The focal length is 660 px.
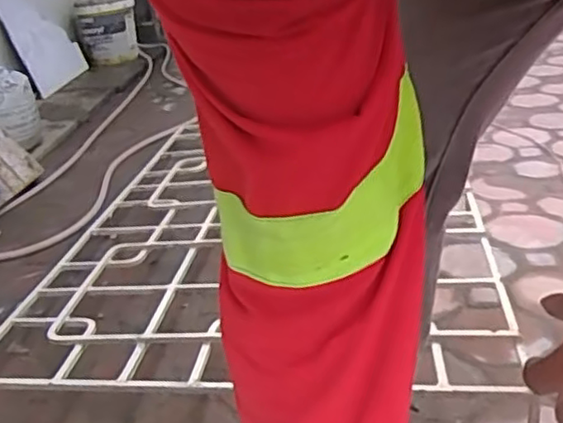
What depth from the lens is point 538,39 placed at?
1.699 feet

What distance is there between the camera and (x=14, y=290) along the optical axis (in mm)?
1342

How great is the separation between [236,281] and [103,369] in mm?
822

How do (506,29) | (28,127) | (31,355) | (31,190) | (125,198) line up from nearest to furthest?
1. (506,29)
2. (31,355)
3. (125,198)
4. (31,190)
5. (28,127)

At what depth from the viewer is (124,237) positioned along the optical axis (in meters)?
1.508

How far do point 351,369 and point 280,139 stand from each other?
0.134 m

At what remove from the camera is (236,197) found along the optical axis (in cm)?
32.2

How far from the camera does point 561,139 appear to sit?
1813mm

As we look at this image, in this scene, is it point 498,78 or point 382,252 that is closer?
point 382,252

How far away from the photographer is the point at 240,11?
248mm

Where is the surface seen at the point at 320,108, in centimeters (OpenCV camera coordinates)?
(1.6, -4.3, 27.9)

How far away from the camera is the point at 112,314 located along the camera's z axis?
47.93 inches

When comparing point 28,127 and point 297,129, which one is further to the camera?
point 28,127

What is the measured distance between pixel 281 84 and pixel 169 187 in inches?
54.73

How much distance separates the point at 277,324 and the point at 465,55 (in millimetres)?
255

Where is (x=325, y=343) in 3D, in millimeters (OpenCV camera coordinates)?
(22, 68, 344)

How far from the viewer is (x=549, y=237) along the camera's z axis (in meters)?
1.405

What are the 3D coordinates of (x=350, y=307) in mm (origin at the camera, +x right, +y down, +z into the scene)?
(34, 49, 345)

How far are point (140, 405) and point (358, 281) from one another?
2.362ft

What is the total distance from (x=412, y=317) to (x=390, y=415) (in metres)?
0.053

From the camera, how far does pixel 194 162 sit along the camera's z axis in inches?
69.52

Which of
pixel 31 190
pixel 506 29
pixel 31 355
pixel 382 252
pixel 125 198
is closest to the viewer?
pixel 382 252

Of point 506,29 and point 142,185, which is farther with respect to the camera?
point 142,185
